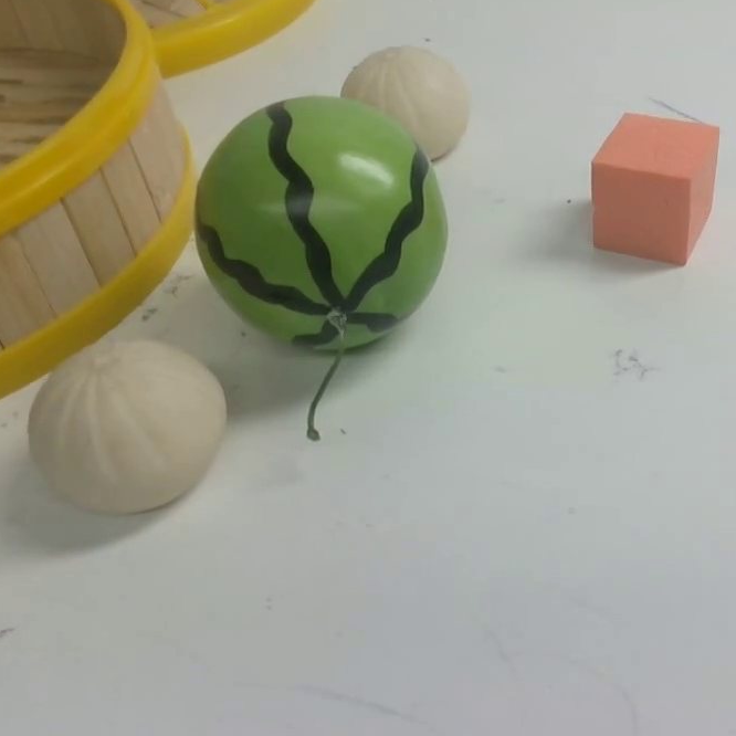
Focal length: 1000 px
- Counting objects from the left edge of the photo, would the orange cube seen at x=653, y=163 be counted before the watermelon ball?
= no
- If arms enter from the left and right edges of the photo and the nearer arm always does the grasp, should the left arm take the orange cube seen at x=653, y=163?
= no
